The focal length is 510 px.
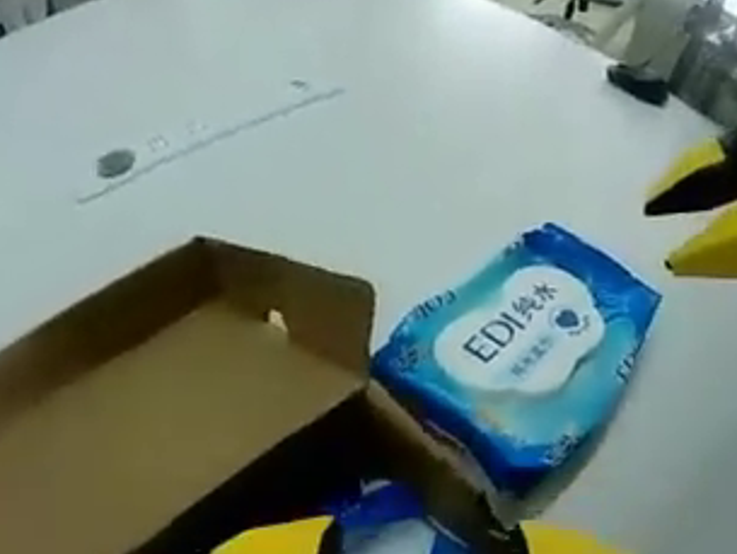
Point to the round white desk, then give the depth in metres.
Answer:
[184, 83], 0.519 metres

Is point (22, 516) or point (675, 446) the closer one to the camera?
point (22, 516)

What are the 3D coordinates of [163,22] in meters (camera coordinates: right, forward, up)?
(-0.312, 0.642, 0.371)

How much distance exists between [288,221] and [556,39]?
58.6 centimetres

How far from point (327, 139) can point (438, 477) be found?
346mm

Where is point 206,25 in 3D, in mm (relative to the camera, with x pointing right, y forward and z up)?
(-237, 634, 353)

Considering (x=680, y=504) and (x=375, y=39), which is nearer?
(x=680, y=504)

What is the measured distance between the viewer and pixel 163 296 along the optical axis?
28.6cm

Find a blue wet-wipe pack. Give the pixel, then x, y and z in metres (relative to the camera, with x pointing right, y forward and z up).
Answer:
(515, 351), at (0.080, 0.267, -0.041)

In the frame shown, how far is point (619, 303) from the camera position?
288 millimetres

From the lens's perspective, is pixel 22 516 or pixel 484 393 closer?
pixel 22 516

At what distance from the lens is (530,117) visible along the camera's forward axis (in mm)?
518

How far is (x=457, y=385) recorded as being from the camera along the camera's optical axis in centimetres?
25.5

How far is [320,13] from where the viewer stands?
67.7 cm

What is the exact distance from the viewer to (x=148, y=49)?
58.1cm

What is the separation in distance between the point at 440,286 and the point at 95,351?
22.9 centimetres

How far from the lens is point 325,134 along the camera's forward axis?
0.461m

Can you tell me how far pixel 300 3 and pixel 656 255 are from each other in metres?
0.622

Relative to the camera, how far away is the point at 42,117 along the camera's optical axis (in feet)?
1.555
